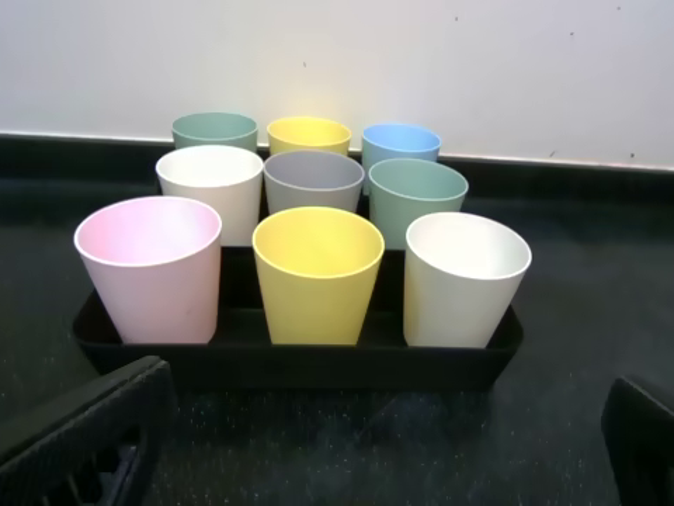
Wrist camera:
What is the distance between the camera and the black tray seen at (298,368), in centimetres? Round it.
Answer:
Approximately 27 cm.
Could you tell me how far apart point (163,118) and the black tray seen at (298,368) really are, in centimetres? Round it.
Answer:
Approximately 37 cm.
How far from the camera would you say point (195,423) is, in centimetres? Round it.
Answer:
Approximately 27 cm.
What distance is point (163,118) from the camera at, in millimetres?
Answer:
Approximately 517 mm.
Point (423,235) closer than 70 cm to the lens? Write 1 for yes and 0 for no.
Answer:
1
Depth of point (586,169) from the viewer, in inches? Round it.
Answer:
Approximately 22 in.
